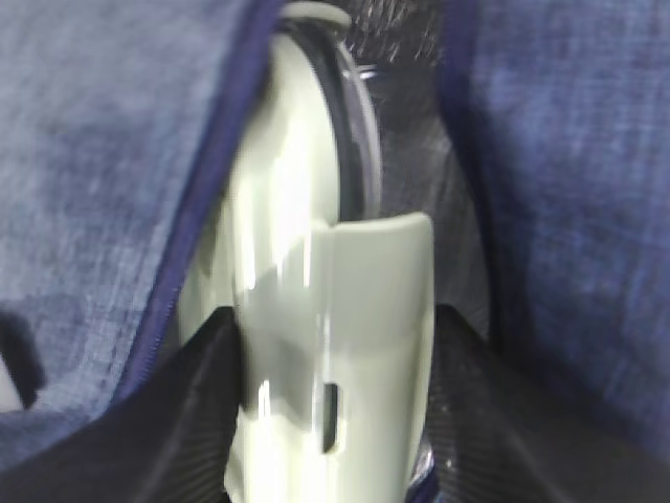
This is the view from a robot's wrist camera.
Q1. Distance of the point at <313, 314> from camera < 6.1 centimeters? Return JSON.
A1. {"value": false}

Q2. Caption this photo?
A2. A gripper reaches for a glossy pale plastic object lying between pieces of blue fabric.

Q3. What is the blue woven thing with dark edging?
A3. It is a piece of fabric, with a look like denim.

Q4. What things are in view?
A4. Blue fabric with dark edging, a glossy pale plastic object, a dark surface and dark gripper fingers.

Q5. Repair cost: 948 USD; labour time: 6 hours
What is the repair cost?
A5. 948 USD

